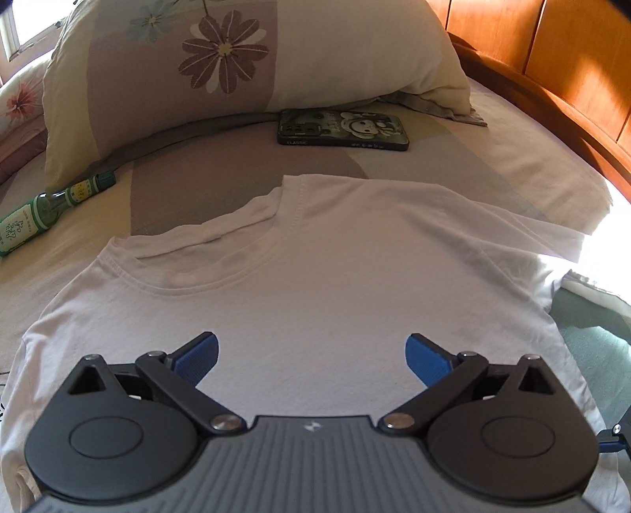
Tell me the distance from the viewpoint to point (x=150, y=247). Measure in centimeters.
23.2 cm
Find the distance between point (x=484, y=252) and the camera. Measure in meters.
0.216 m
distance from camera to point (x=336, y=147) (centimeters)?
32.1 cm
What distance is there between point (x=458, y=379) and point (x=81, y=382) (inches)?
4.7 in
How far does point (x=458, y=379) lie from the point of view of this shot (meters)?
0.077 m
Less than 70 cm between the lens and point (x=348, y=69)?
yes
